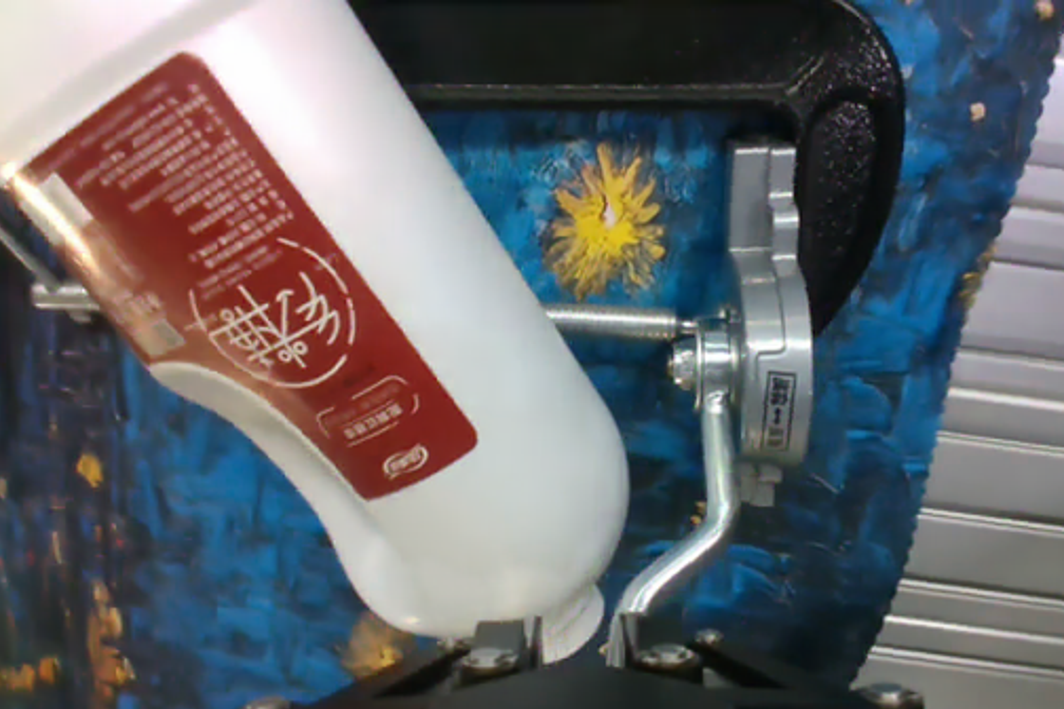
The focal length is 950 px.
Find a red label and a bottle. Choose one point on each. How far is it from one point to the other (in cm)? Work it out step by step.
Red label: at (212, 264), depth ≈ 26.1 cm
Bottle: at (201, 138), depth ≈ 24.6 cm
Offset in the image plane ≈ 3.1 cm
Depth offset = 26.1 - 24.6 = 1.5 cm
Total distance = √(offset in the image plane² + depth offset²) = √(3.1² + 1.5²) = 3.4 cm
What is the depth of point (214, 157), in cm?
24.8
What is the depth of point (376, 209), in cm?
26.4
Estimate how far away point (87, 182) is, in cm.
25.5
